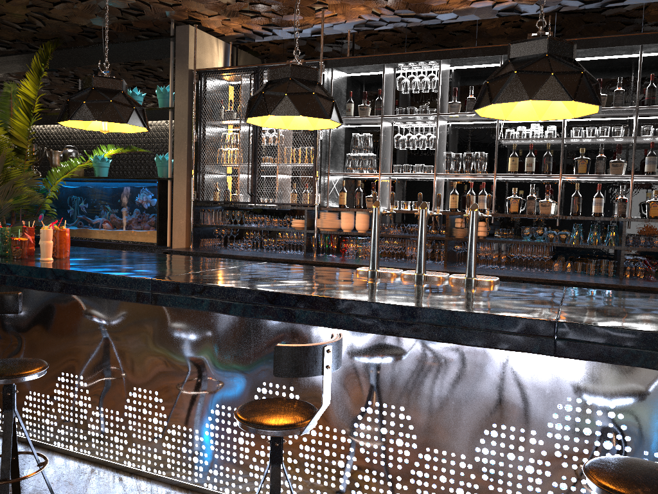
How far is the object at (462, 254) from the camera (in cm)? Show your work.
Edges: (459, 242), (461, 264)
Physical size: about 22.5 cm
Size in the image = sqrt((461 - 459)^2 + (264 - 242)^2) = 22 px
Focal length: about 570 px
Distance = focal length * physical size / size in the image = 570 * 22.5 / 22 = 583.0 cm
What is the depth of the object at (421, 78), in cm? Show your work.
Edges: (421, 67), (421, 92)
Physical size: about 24.0 cm
Size in the image = 92 - 67 = 25 px
Distance = focal length * physical size / size in the image = 570 * 24.0 / 25 = 547.2 cm
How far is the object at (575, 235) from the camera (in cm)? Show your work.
Edges: (576, 223), (576, 244)
Physical size: about 18.8 cm
Size in the image = 244 - 223 = 21 px
Distance = focal length * physical size / size in the image = 570 * 18.8 / 21 = 510.3 cm
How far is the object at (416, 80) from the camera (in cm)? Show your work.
Edges: (416, 70), (416, 93)
Physical size: about 23.7 cm
Size in the image = 93 - 70 = 23 px
Distance = focal length * physical size / size in the image = 570 * 23.7 / 23 = 587.3 cm
